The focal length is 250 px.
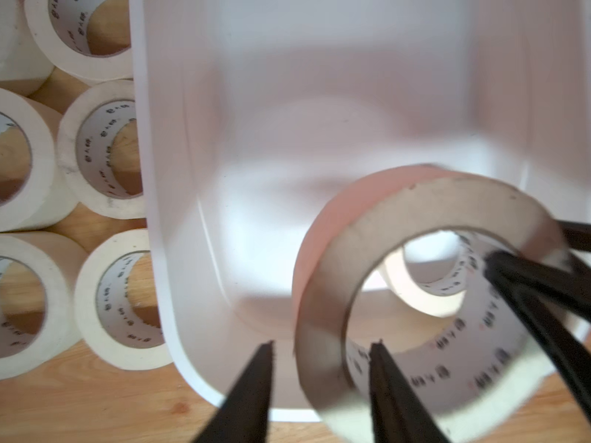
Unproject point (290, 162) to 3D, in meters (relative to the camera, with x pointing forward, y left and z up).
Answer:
(0.259, 0.004, 0.058)

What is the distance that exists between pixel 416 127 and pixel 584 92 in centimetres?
12.9

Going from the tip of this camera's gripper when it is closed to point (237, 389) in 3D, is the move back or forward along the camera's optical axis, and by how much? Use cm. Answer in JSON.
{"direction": "back", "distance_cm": 2.1}

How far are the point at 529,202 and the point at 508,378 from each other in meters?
0.073

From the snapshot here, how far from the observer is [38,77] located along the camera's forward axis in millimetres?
256

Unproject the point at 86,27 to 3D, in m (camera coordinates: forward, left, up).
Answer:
(0.260, 0.205, 0.180)

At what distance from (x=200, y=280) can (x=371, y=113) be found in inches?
8.86

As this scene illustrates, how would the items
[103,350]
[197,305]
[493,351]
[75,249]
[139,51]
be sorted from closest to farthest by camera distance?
1. [493,351]
2. [139,51]
3. [197,305]
4. [103,350]
5. [75,249]

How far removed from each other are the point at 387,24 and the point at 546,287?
0.276 metres

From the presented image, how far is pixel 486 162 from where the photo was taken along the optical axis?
10.01 inches

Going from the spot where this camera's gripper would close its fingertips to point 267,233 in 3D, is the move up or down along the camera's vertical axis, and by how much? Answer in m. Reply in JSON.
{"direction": "up", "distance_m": 0.037}

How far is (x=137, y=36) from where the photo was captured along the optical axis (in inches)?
6.69

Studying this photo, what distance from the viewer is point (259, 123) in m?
0.259

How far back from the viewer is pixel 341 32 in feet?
0.830

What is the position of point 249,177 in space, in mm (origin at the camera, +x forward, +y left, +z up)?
(260, 46, 43)

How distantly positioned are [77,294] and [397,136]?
33.1 cm

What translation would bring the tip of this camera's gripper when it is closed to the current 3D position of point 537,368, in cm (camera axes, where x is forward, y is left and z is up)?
(0.3, -9.6, -1.2)

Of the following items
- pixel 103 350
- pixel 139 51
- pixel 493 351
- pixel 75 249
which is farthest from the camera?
pixel 75 249

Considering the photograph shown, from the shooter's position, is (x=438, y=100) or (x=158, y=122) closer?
(x=158, y=122)

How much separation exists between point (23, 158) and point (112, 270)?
0.463 ft

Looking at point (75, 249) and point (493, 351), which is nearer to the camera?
point (493, 351)

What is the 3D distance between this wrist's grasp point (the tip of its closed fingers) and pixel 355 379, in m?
0.020

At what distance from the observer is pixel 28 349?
0.774 feet

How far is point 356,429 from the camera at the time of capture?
0.100m

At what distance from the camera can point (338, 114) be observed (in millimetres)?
257

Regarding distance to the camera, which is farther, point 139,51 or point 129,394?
point 129,394

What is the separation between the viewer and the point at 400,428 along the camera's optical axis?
0.059 m
